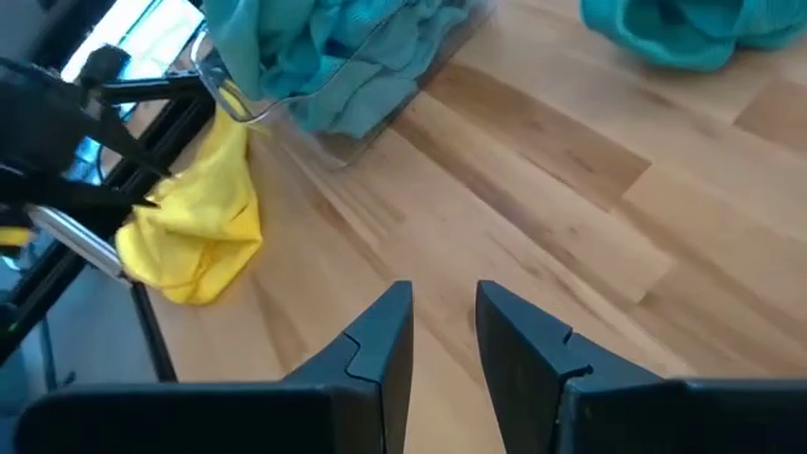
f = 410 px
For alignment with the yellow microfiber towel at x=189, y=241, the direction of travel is left.
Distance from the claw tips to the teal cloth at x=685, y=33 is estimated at eleven inches.
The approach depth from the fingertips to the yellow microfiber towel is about twelve inches.
